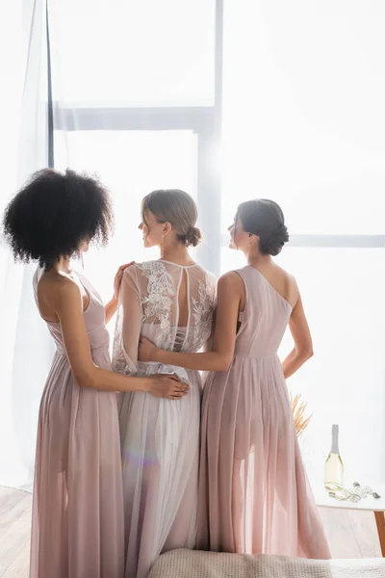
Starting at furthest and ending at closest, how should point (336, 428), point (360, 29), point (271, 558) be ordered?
point (360, 29) > point (336, 428) > point (271, 558)

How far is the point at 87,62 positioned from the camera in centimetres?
307

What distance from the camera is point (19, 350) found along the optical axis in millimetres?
3227

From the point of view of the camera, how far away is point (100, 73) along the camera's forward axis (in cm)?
308

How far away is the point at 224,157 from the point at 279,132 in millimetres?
339

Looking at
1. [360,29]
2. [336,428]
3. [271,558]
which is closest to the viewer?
[271,558]

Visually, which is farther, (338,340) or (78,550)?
(338,340)

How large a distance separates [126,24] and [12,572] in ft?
9.33

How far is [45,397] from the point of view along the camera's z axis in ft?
6.42

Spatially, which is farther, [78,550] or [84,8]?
[84,8]

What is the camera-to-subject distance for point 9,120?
3314 millimetres

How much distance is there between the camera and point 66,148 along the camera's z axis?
10.2 feet

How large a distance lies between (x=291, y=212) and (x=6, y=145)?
179 cm

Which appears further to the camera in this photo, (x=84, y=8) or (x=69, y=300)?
(x=84, y=8)

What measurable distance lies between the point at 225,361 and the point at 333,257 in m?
1.45

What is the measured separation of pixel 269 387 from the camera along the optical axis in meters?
2.07

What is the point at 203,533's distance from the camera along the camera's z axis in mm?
2072

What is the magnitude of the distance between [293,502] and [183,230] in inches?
43.6

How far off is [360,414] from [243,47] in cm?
224

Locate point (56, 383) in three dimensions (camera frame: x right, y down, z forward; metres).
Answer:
(-0.49, 0.34, 1.94)

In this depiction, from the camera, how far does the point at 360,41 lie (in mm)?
2973

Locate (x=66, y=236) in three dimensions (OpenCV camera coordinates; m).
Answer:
(-0.42, -0.17, 1.79)

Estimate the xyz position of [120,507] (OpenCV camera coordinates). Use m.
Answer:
(-0.25, 0.77, 1.91)
